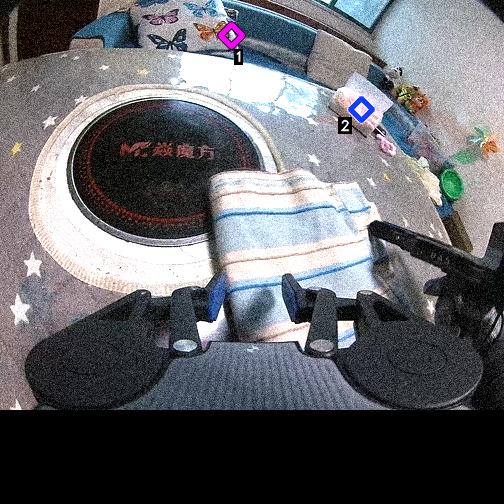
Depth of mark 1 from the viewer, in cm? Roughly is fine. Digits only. 112
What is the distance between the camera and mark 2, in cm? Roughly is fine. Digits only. 45
